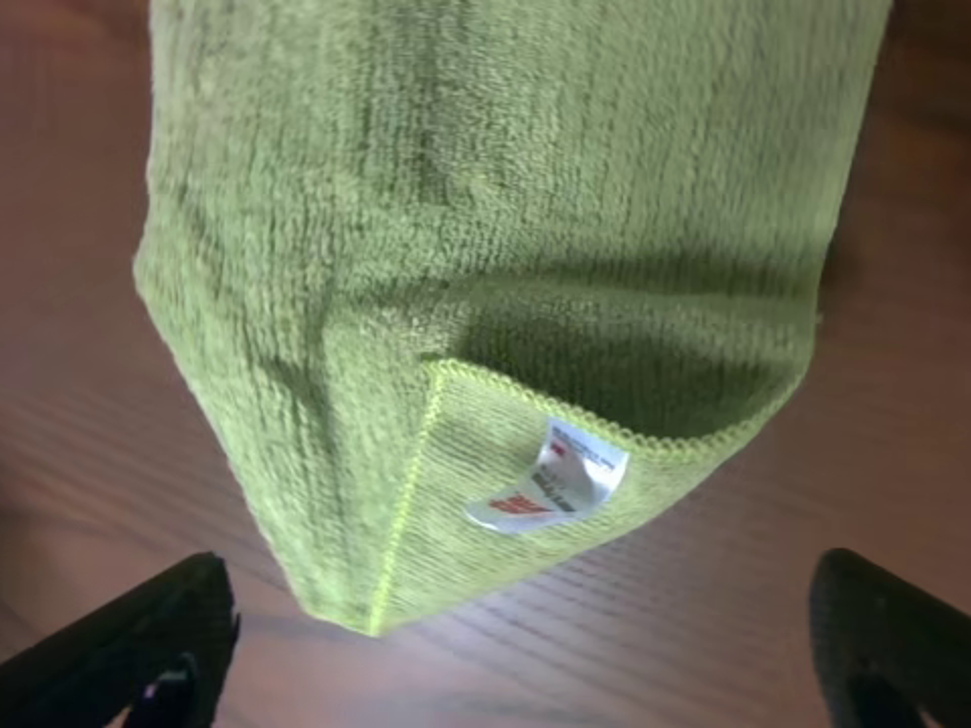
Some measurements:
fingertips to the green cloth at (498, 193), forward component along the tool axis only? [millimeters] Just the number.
103
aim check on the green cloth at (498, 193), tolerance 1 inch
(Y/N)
N
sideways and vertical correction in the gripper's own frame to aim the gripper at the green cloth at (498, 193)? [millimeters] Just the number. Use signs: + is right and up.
-4, 40
